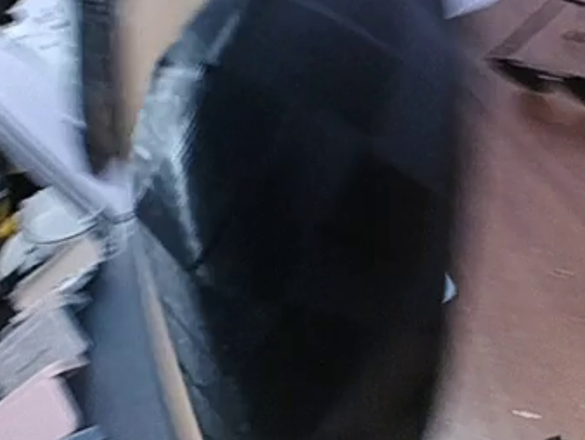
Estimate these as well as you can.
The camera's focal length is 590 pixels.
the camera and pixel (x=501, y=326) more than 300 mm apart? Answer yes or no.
Yes.
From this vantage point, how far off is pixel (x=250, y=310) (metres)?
0.078 m.
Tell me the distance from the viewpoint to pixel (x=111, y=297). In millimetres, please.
744 mm.
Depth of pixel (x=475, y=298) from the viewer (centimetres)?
43.6 cm.
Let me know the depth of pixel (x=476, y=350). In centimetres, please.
40.9 cm.
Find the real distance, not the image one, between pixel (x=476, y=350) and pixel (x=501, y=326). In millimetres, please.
25 mm.
